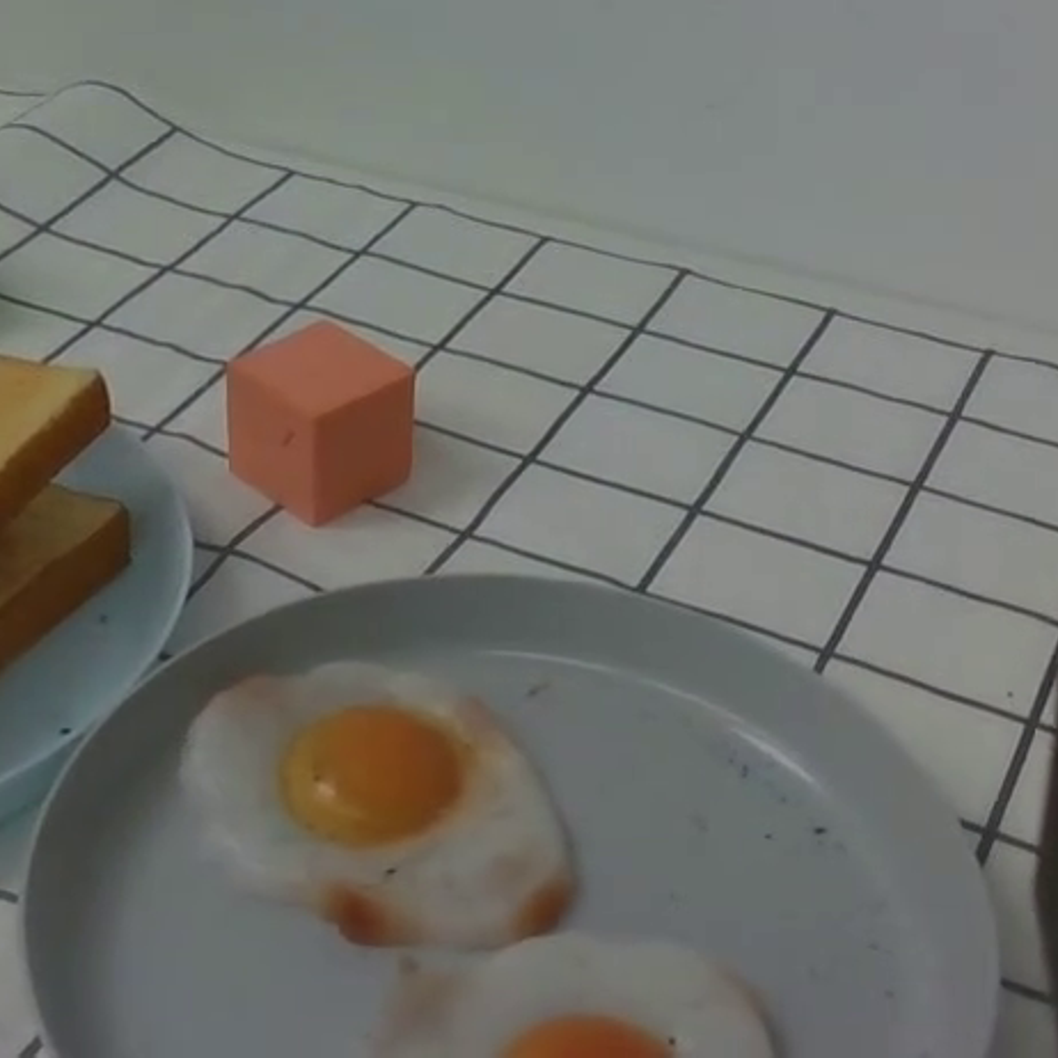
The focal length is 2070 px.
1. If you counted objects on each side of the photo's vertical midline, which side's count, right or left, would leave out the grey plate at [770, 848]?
left
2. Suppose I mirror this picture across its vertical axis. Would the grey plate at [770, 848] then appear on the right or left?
left
